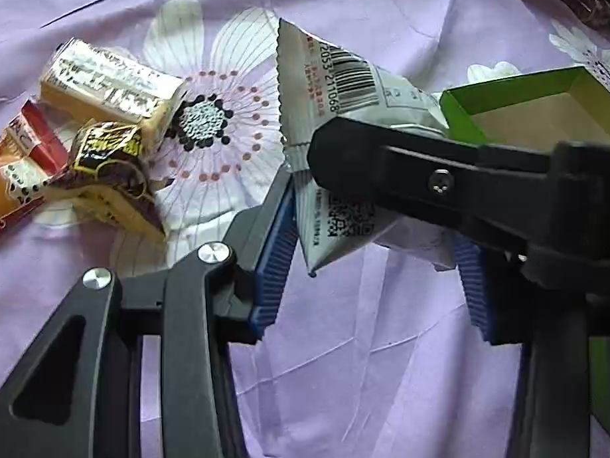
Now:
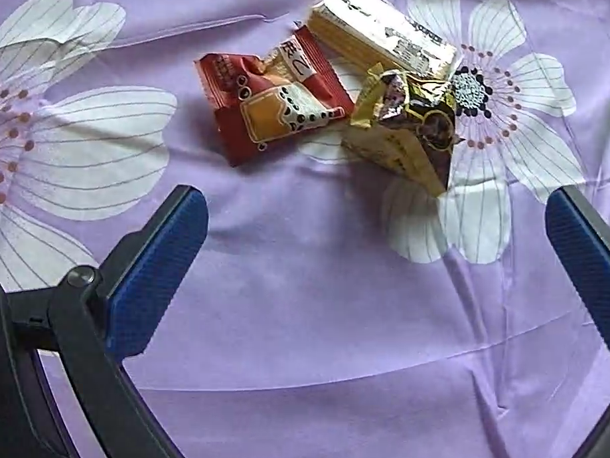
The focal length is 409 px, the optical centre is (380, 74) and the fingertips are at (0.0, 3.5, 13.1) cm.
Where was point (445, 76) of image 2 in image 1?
[164, 113]
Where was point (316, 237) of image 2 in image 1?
[55, 300]
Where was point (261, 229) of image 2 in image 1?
[13, 298]
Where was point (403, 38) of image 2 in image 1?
[120, 86]
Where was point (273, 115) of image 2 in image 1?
[2, 193]
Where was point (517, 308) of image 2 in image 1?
[274, 346]
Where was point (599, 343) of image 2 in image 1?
[401, 370]
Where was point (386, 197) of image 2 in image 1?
[113, 251]
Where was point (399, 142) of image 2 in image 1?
[101, 197]
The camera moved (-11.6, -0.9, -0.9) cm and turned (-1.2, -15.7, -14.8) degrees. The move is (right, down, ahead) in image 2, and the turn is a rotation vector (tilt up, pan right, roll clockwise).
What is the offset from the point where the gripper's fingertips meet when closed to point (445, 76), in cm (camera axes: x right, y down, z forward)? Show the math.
Same point in image 1: (164, 113)
Lens distortion: too large to triangulate
Depth ≈ 27.6 cm
Right of the camera = (x - centre x) · depth / focal length = (445 - 380) · 27.6 / 409 = 4.4 cm
Down from the camera = (y - centre y) · depth / focal length = (76 - 74) · 27.6 / 409 = 0.1 cm
Offset = (right, down, depth) - fingertips = (4.4, 0.1, 27.6) - (0.0, 3.5, 13.1) = (4.4, -3.4, 14.5) cm
Is that point where the fingertips would close? no
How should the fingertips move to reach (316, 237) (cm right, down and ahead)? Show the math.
Same point in image 1: (55, 300)
Lens distortion: too large to triangulate
Depth ≈ 18.7 cm
Right of the camera ≈ -3.2 cm
Down from the camera ≈ 8.0 cm
Offset = (right, down, depth) - fingertips = (-3.2, 8.0, 18.7) - (0.0, 3.5, 13.1) = (-3.2, 4.5, 5.6) cm
Is that point where the fingertips would close? no
